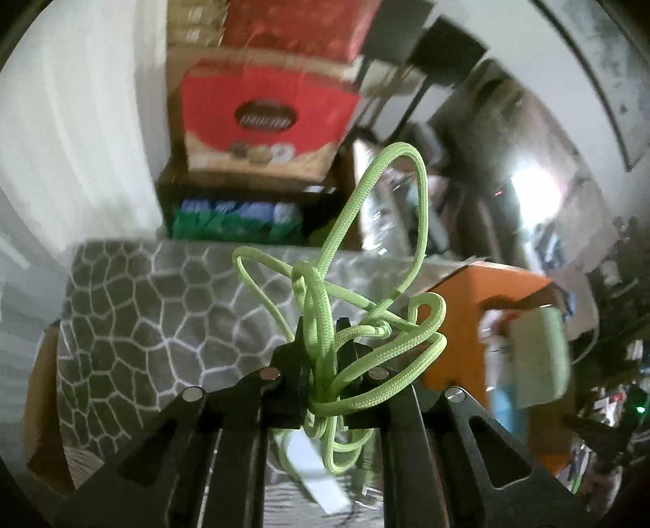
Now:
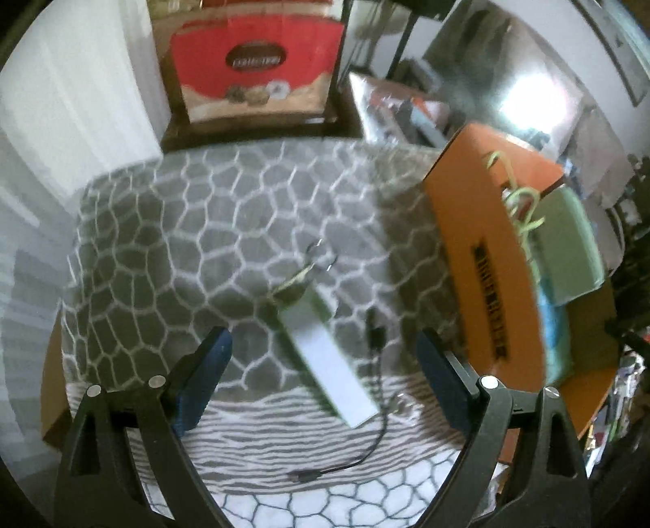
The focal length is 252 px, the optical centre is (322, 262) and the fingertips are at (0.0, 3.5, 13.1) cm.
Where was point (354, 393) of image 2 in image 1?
[330, 488]
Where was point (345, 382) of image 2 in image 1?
[324, 480]
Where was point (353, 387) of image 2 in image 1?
[329, 483]
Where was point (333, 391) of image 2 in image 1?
[313, 487]
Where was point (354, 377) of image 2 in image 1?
[331, 476]
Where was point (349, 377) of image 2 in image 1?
[327, 476]
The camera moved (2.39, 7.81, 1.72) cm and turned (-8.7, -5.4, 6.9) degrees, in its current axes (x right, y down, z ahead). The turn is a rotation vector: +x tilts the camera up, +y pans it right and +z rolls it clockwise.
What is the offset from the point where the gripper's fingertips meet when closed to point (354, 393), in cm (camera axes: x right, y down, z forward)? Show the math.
In image 1: (330, 488)
Lens distortion: too large to triangulate
Estimated depth ≈ 15.1 cm
Right of the camera ≈ 2.2 cm
Down from the camera ≈ 8.8 cm
From the fingertips = (right, down, depth) − fingertips = (2.2, 8.8, 15.1) − (0.0, 3.5, 13.1) = (2.2, 5.3, 2.0) cm
Is that point where the fingertips would close? no
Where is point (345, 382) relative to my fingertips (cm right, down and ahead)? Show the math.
In image 1: (324, 480)
Lens distortion: too large to triangulate
Estimated depth ≈ 15.3 cm
Right of the camera ≈ 1.5 cm
Down from the camera ≈ 8.0 cm
From the fingertips = (right, down, depth) − fingertips = (1.5, 8.0, 15.3) − (0.0, 3.5, 13.1) = (1.5, 4.5, 2.2) cm
Is that point where the fingertips would close? no
